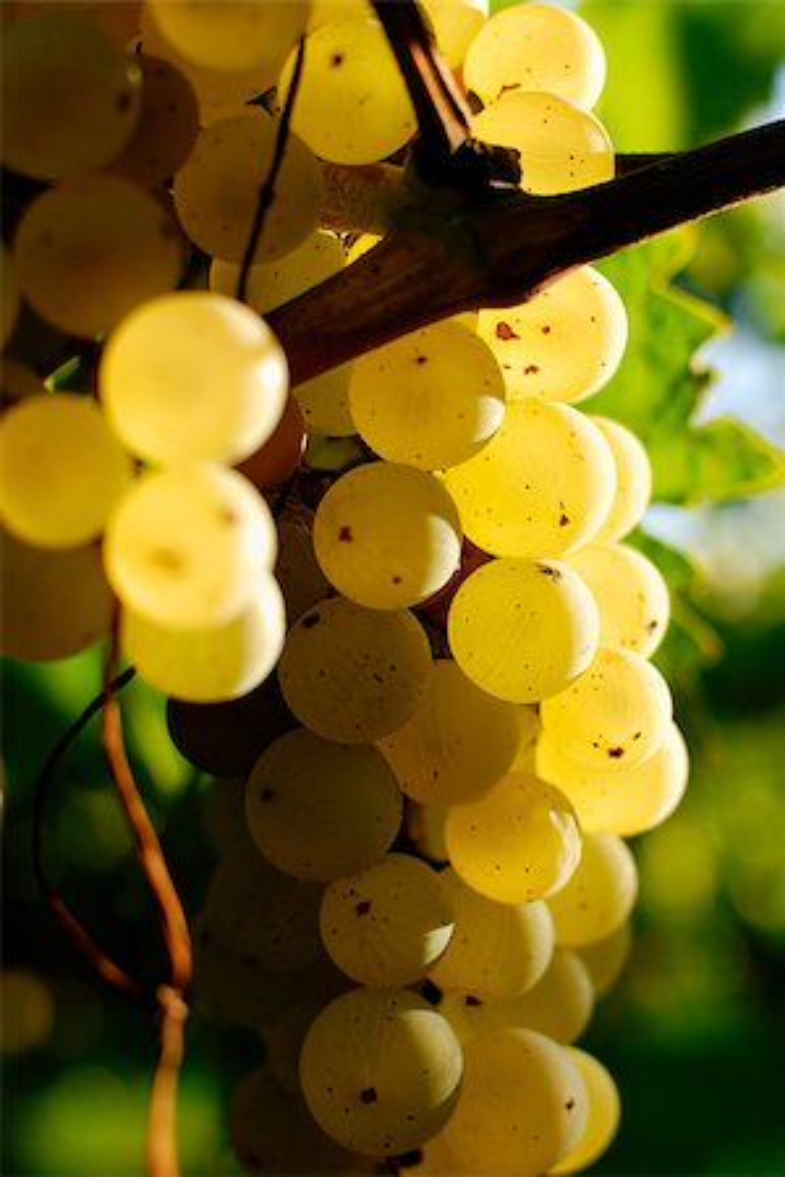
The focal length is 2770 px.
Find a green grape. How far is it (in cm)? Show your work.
Pixel: (192, 380)
Endpoints: (100, 372), (286, 385)
Size in the image = √((286 − 100)² + (385 − 372)²) = 186 px
Real size ≈ 1.5 cm
Depth = focal length × real size ÷ size in the image = 2770 × 1.5 ÷ 186 = 22.3 cm
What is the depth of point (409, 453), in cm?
29.1
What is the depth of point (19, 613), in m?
0.252
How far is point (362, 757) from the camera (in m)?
0.297
